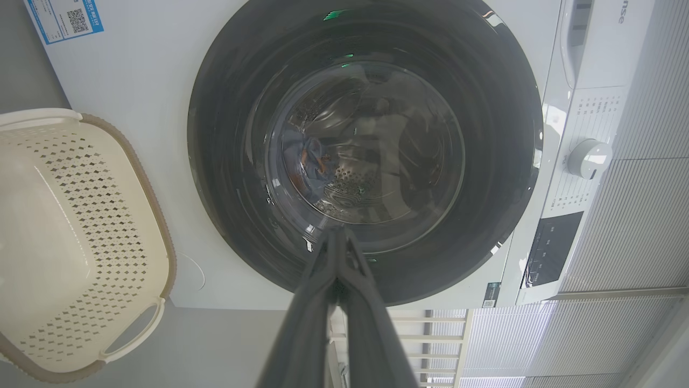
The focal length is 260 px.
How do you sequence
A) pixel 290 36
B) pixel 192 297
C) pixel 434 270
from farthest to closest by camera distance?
pixel 192 297 > pixel 434 270 > pixel 290 36

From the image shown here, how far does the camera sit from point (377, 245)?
17.20 inches

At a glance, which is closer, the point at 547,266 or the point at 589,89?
the point at 589,89

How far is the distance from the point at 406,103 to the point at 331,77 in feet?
0.353

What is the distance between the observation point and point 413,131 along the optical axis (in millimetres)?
381

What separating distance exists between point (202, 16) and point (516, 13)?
1.198 ft

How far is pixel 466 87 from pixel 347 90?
0.495 feet

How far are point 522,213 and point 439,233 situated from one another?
0.113m

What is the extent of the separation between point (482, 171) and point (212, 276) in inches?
19.93

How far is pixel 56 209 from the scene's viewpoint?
37.1 cm

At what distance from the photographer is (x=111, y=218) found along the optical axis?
39.9 centimetres

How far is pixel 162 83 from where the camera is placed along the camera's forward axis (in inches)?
13.92

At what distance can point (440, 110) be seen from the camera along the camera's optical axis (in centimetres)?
34.8

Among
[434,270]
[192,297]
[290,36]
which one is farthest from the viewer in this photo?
[192,297]

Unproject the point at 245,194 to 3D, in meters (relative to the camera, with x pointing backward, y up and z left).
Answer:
(-0.380, -0.009, 0.144)

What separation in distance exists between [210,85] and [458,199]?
0.365 meters

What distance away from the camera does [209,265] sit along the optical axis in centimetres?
49.1

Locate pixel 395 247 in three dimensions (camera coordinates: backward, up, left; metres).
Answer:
(-0.425, -0.096, -0.083)

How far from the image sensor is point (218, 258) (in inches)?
18.93

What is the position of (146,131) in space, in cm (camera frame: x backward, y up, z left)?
(-38.6, 8.6, 29.9)

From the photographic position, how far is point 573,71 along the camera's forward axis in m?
0.304

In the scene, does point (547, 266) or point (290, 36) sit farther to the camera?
point (547, 266)

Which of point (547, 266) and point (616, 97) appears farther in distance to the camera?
point (547, 266)
